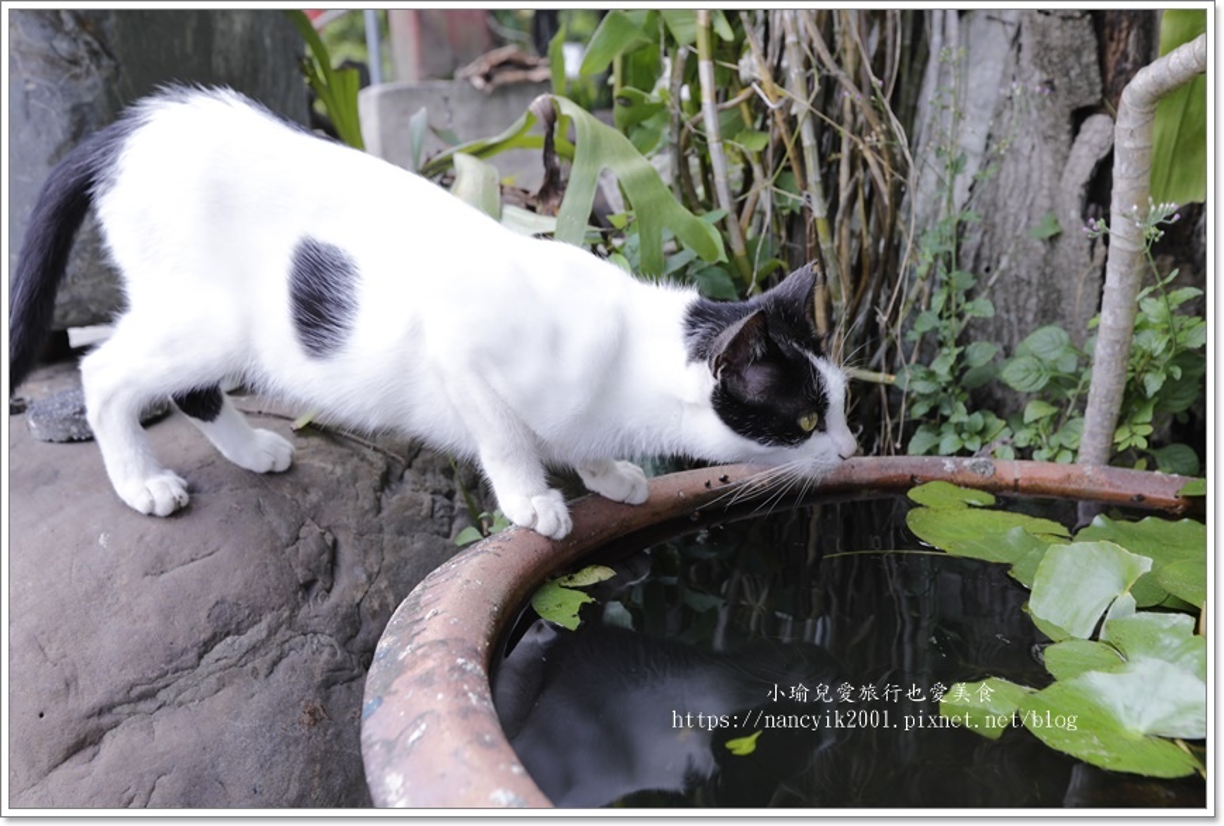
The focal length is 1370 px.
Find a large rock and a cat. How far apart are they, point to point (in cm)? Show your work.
Large rock: at (210, 618), depth ≈ 79.2 cm
Cat: at (403, 318), depth ≈ 78.4 cm
Offset across the image ≈ 20.6 cm
Depth offset = 79.2 - 78.4 = 0.8 cm
Total distance = √(offset across the image² + depth offset²) = √(20.6² + 0.8²) = 20.6 cm
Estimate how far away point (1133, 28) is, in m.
0.96
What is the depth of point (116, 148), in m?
0.84
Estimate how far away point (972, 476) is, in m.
0.88
